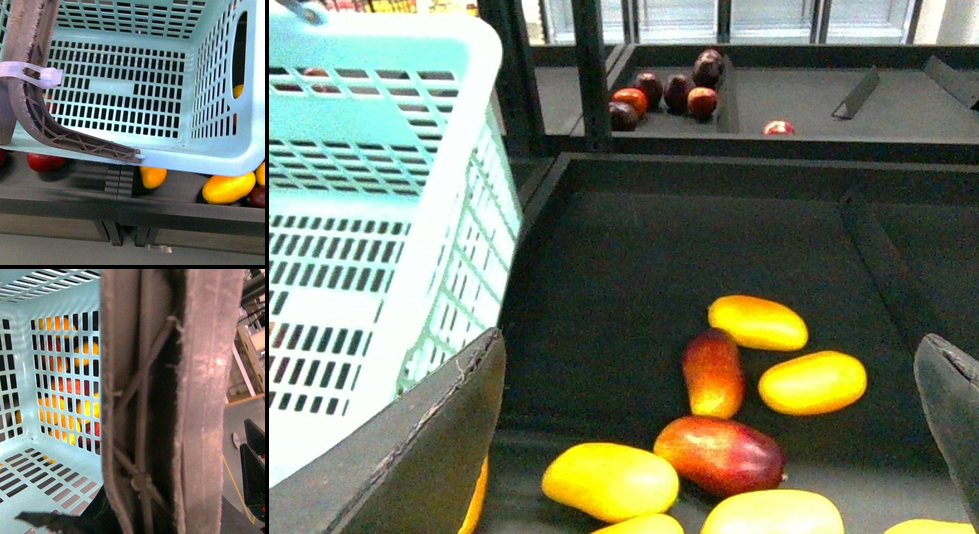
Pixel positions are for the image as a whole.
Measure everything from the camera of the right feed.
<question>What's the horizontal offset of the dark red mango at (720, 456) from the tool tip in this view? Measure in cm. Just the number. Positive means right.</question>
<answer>3.8</answer>
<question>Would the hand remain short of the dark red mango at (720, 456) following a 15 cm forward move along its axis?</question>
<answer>yes</answer>
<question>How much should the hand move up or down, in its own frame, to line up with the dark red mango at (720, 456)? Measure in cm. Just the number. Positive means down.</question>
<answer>33.1</answer>
